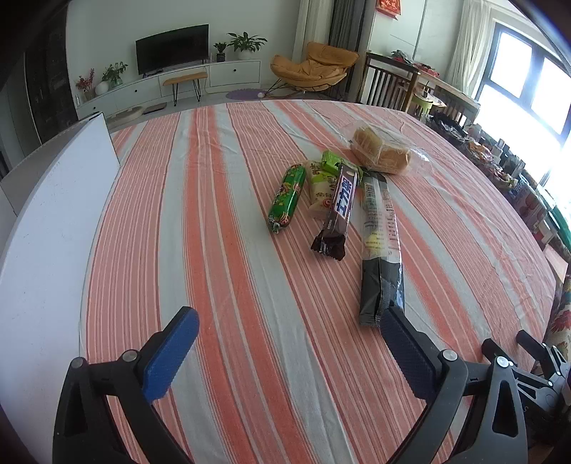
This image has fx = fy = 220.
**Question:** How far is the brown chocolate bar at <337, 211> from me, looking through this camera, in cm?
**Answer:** 18.9 cm

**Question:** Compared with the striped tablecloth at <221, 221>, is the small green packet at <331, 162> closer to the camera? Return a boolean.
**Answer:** false

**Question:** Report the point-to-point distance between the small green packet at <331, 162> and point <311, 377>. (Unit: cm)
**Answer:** 22.8 cm

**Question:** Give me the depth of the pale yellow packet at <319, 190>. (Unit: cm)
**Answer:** 22.1 cm

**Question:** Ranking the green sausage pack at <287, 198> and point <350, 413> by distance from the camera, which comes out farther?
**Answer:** the green sausage pack at <287, 198>

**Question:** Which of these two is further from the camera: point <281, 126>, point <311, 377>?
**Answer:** point <281, 126>

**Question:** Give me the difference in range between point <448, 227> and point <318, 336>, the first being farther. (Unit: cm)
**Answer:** 8.8 cm

